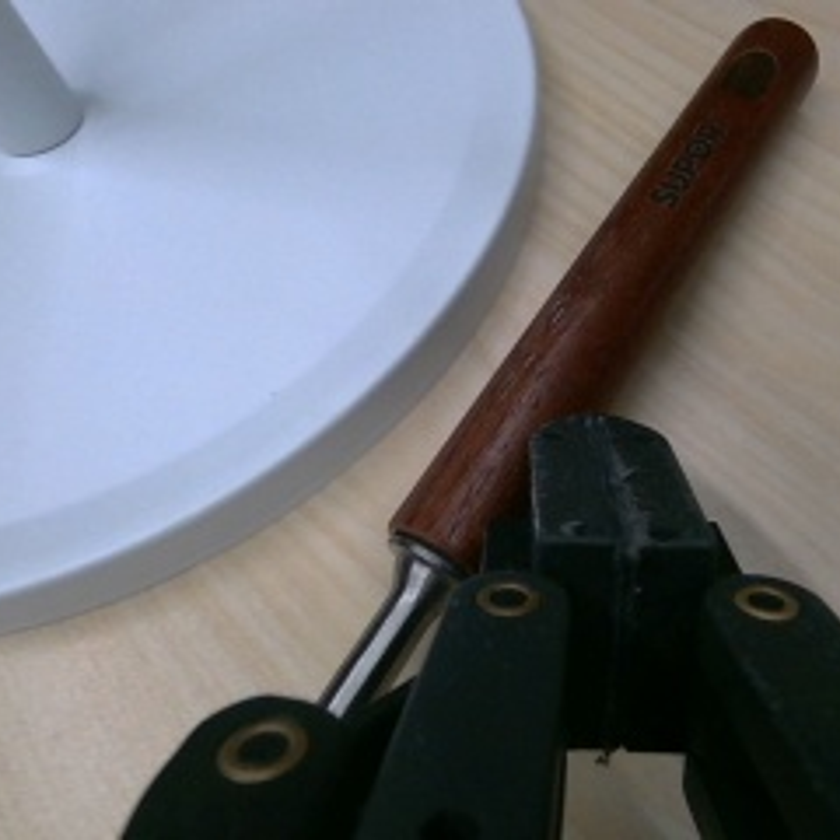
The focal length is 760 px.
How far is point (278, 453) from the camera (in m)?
0.115
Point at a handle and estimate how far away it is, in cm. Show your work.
Location: (617, 278)
Edge pixels: (572, 263), (652, 320)
Apparent size = √((652 - 572)² + (320 - 263)²) = 98 px
True size ≈ 1.7 cm
Depth = focal length · true size / apparent size = 760 · 1.7 / 98 = 13.2 cm
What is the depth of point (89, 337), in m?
0.131
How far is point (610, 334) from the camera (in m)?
0.109
